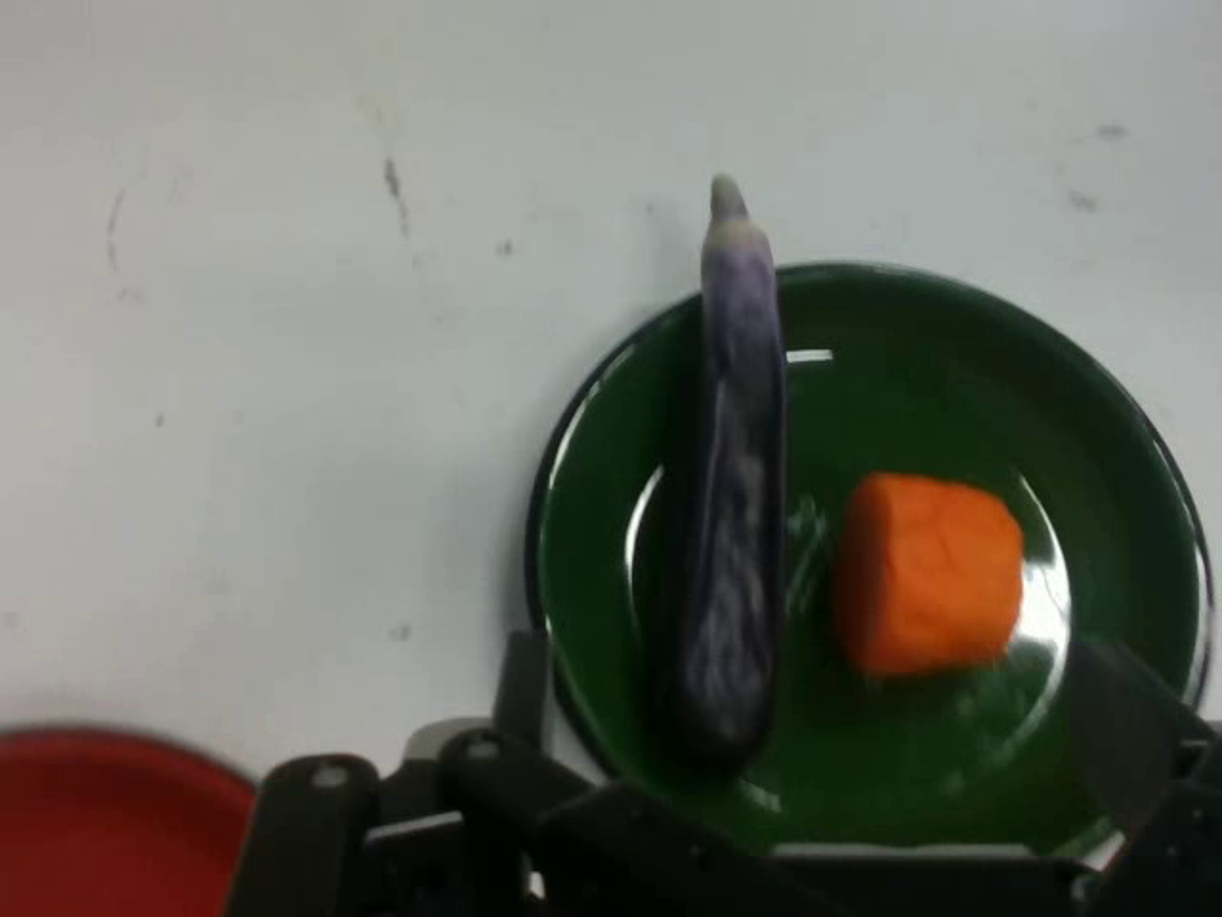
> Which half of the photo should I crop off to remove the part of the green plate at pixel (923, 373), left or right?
right
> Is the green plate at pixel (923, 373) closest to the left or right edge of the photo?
right
